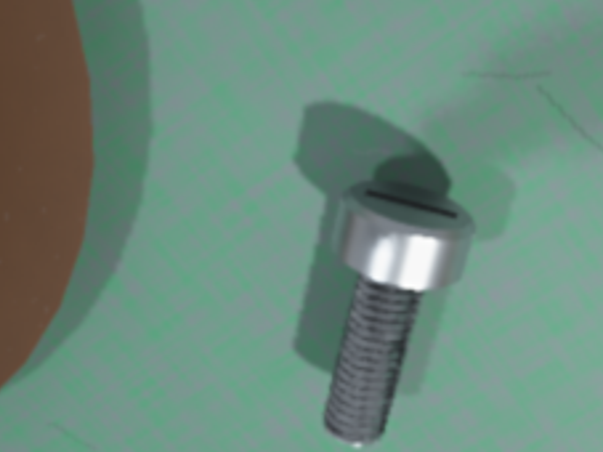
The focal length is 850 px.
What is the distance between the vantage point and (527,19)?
0.595 feet

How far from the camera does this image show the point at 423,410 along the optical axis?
0.219 metres

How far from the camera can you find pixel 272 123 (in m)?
0.201

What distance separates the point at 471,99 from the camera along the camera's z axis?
0.623 feet

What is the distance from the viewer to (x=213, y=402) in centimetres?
23.0

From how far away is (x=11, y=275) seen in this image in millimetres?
212

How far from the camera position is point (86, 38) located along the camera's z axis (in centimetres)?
20.3

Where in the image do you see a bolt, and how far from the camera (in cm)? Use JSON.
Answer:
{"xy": [381, 315], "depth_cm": 18.9}

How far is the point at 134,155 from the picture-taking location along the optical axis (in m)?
0.210
